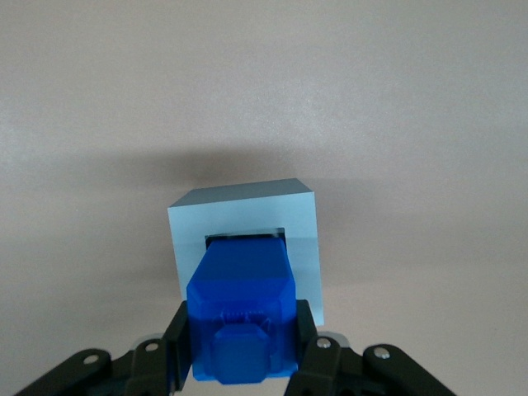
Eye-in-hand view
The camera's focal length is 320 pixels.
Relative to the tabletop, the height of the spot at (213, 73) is 0.0 cm.
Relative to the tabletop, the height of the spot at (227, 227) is 7.9 cm.
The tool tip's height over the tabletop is 12.6 cm.
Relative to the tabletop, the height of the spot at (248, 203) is 7.9 cm.
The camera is 27.2 cm above the tabletop.
